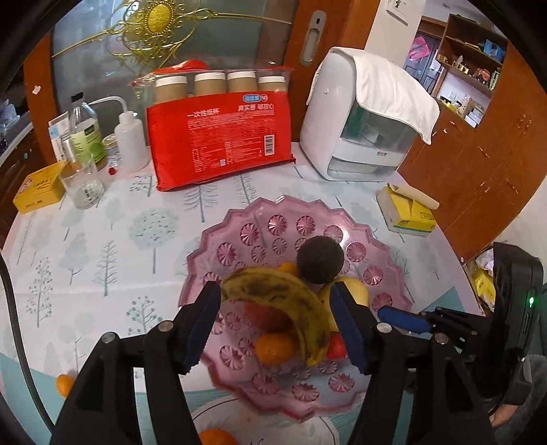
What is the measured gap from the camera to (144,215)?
0.311 m

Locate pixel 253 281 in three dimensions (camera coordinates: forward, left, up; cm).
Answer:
(17.3, 1.5, -4.2)

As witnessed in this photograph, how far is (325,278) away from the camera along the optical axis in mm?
238

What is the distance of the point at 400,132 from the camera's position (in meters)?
0.384

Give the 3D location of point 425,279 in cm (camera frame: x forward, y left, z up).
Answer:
(34.1, -31.6, -9.8)

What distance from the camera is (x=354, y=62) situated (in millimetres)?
244

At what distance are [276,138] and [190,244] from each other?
0.262 meters

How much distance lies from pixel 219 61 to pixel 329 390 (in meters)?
0.619

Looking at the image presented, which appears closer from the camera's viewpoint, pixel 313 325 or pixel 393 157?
pixel 313 325

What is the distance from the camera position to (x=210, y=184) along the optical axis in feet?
1.256

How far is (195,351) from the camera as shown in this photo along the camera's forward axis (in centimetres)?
7.2

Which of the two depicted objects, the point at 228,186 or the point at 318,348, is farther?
the point at 228,186

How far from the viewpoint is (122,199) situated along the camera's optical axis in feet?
1.053

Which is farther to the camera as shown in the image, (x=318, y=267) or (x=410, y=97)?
(x=410, y=97)

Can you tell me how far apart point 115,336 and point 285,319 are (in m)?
0.169

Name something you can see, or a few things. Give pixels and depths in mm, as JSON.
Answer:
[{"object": "banana", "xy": [291, 308], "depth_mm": 175}]

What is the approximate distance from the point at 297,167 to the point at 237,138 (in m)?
0.173

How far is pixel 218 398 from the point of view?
180mm
